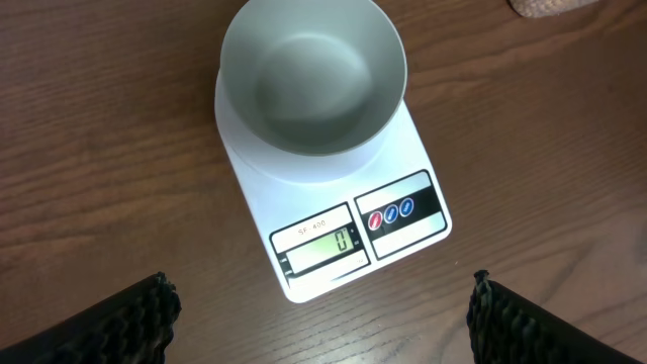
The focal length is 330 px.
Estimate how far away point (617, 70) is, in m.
0.332
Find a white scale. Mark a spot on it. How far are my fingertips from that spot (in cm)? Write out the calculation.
Where the fingertips would meet: at (323, 298), depth: about 9.5 cm
White scale: at (349, 206), depth: about 26.5 cm
Forward = object depth - fingertip depth = 26.5 - 9.5 = 17.0 cm
Right of the fingertips: about 1.9 cm
Down from the fingertips: about -1.4 cm
Straight-line distance = sqrt(forward^2 + right^2 + down^2) = sqrt(17.0^2 + 1.9^2 + (-1.4)^2) = 17.2 cm
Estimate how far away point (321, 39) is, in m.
0.252
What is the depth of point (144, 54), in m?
0.281
